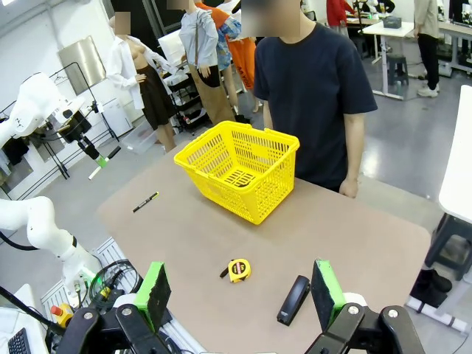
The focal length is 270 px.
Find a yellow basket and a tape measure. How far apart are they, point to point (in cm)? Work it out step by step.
Yellow basket: pixel (240, 165), depth ≈ 103.4 cm
Tape measure: pixel (238, 269), depth ≈ 68.4 cm
Offset across the image ≈ 29.8 cm
Depth offset = 103.4 - 68.4 = 35.0 cm
Distance = √(offset across the image² + depth offset²) = √(29.8² + 35.0²) = 46.0 cm
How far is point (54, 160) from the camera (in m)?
3.598
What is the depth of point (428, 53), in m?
2.369
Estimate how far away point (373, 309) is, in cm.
51.4
